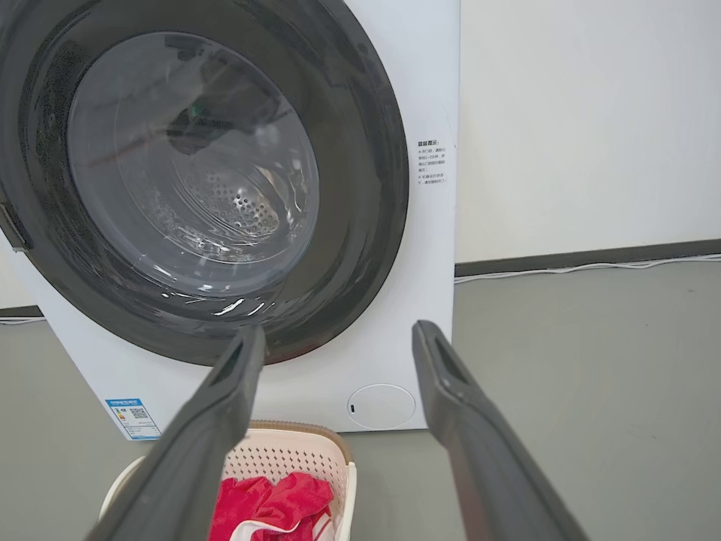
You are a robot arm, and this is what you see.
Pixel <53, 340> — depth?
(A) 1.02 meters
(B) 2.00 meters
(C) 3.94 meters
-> (A) 1.02 meters
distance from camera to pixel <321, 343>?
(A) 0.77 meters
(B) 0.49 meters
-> (B) 0.49 meters
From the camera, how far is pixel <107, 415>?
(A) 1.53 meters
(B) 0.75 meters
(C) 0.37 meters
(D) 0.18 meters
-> (B) 0.75 meters
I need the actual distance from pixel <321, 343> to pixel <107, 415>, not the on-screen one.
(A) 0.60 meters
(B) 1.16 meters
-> (A) 0.60 meters
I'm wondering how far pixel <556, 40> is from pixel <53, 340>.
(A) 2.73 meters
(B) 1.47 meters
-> (B) 1.47 meters
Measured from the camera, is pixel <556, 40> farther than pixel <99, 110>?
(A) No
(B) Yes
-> (B) Yes
